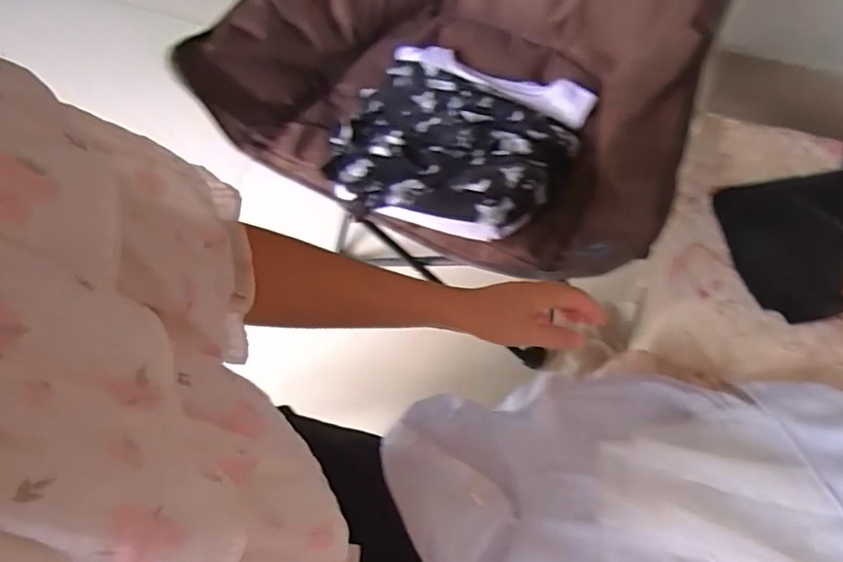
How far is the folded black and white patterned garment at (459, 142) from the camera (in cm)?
67.8
